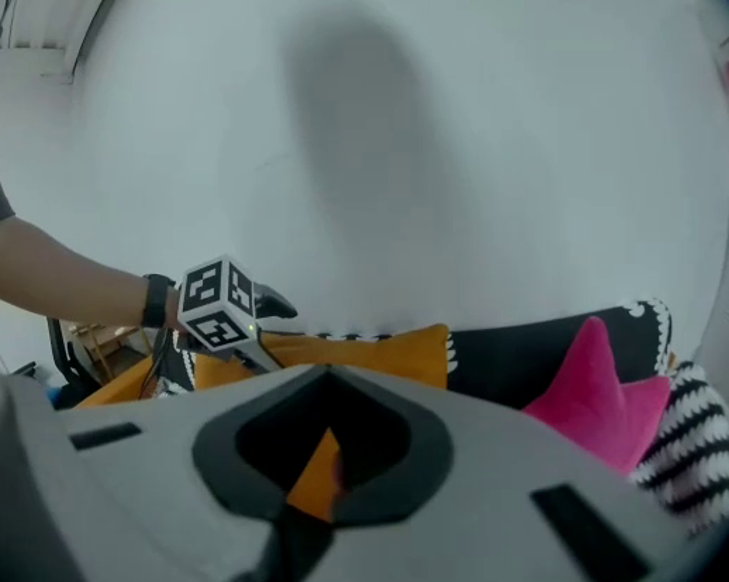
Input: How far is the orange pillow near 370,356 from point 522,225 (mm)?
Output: Approximately 294 mm.
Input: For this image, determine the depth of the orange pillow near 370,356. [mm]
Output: Approximately 298 mm.
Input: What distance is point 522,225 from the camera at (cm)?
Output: Approximately 28.0 cm.
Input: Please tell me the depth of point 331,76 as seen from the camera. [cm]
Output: Approximately 24.0 cm.
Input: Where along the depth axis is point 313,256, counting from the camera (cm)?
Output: Approximately 38.8 cm.
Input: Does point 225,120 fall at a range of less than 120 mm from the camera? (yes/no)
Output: No.
